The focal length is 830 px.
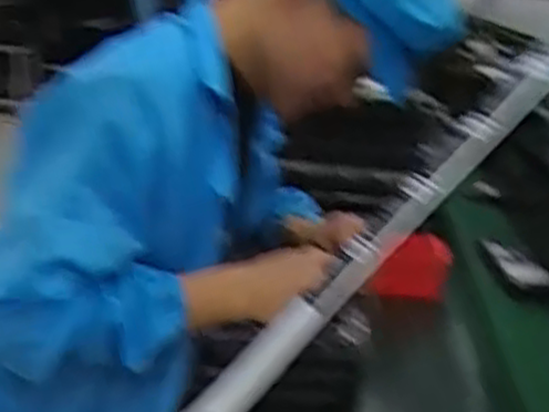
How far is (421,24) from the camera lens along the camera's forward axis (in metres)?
0.878

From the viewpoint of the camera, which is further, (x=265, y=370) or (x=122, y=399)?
(x=122, y=399)

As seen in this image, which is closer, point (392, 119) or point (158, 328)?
point (158, 328)

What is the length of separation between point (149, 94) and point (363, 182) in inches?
25.36

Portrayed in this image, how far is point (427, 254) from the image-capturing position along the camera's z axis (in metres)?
1.248

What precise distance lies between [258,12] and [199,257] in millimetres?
273

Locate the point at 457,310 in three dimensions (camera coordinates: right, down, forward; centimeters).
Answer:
(25.2, 14.4, 112.8)

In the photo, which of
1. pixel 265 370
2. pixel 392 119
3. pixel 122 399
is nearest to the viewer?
pixel 265 370

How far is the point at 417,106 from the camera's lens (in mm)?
1339

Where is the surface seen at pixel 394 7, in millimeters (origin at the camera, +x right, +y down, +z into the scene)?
(122, -201, 840)

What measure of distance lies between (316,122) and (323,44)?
34.7 cm

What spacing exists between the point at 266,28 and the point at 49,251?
351 mm

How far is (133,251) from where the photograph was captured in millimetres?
843

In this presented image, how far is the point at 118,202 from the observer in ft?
2.744

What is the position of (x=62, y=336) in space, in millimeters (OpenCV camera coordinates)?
(-205, 126, 818)

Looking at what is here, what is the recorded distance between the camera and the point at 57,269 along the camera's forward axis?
2.524 feet

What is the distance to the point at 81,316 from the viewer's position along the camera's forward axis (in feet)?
2.628

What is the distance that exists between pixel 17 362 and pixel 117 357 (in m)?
0.099

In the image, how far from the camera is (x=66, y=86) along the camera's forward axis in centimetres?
81.7

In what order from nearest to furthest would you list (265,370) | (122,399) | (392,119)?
(265,370) < (122,399) < (392,119)

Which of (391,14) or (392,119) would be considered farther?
(392,119)

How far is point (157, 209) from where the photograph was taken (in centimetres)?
86.6

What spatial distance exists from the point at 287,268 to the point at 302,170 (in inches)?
20.13
